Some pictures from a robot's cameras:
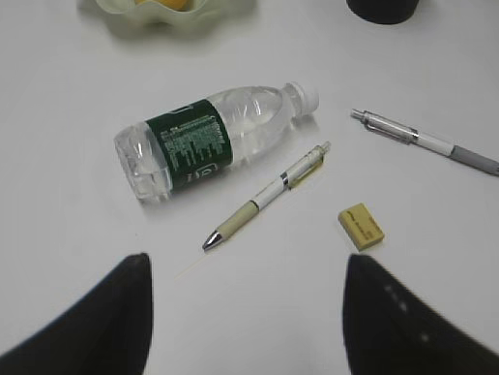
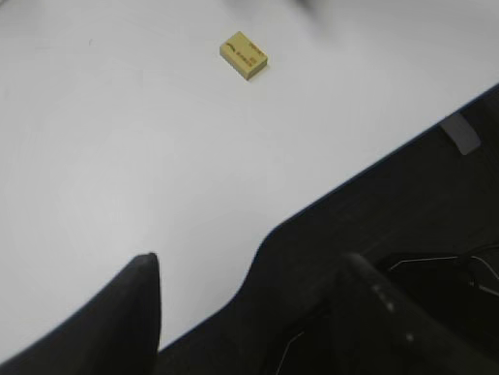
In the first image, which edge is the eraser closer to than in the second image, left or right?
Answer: right
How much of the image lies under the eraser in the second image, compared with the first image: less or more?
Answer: more
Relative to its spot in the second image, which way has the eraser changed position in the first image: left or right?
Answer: right
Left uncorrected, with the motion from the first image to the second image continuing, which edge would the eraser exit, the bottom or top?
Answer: top
